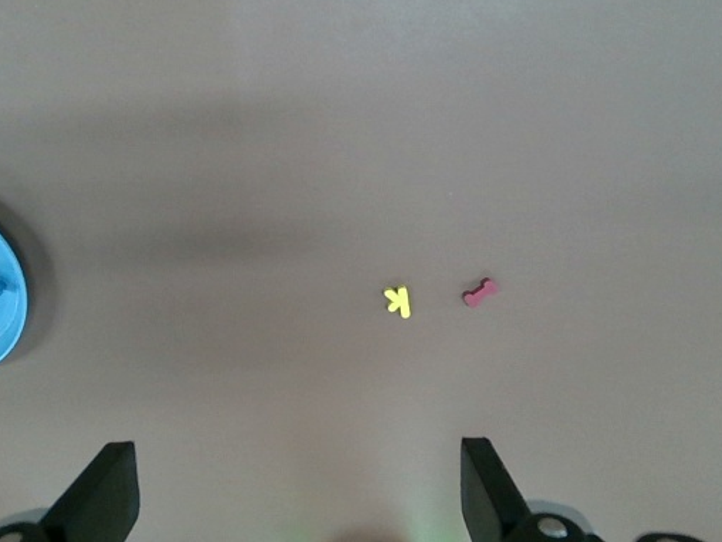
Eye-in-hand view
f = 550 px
the point at <201, 188> z distance from camera - 49.6 cm
straight-line distance the point at <368, 313> to the point at <266, 118> - 21.5 cm
3D distance between the point at <144, 268> and the point at <111, 464> - 42.1 cm
the point at <368, 313>/the point at <266, 118> farther from lens - the point at <368, 313>
farther object (the point at <491, 372> | the point at <111, 464>) - the point at <491, 372>
